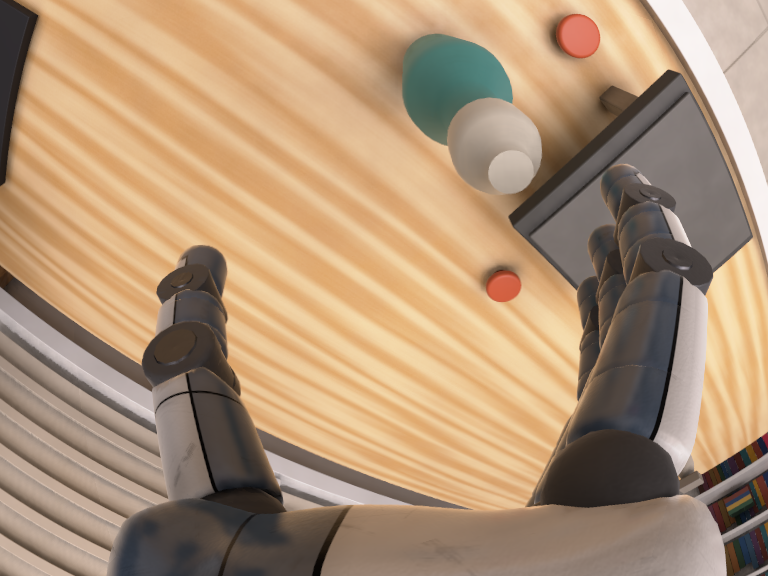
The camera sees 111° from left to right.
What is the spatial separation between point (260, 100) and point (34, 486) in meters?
0.850

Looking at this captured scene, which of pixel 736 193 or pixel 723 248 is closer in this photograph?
pixel 736 193

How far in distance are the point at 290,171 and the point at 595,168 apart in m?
0.303

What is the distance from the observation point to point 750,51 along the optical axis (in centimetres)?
82.6

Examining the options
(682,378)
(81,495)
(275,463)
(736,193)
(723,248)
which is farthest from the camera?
(275,463)

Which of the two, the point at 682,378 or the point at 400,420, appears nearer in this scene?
the point at 682,378

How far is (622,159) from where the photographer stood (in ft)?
0.865

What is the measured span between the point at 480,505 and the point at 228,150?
103.5cm

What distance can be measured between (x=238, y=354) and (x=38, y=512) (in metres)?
0.585

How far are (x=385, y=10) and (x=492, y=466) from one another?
85.6 cm

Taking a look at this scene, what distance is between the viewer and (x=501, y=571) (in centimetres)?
2.6

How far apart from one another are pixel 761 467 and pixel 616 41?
11.610 ft

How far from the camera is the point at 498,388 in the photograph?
2.039 feet

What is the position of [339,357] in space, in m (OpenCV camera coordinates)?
(-0.067, 0.105, 0.588)

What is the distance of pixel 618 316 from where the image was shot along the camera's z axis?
0.062m

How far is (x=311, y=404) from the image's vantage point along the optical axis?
671 millimetres

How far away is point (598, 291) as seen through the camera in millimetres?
114

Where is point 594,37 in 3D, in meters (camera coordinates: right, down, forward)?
(0.193, -0.230, 0.277)

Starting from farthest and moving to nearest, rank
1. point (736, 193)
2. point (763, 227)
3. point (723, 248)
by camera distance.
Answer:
point (763, 227)
point (723, 248)
point (736, 193)

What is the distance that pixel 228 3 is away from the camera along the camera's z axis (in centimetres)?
29.4

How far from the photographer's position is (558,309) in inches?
20.14

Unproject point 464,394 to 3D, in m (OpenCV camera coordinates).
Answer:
(0.134, 0.177, 0.633)
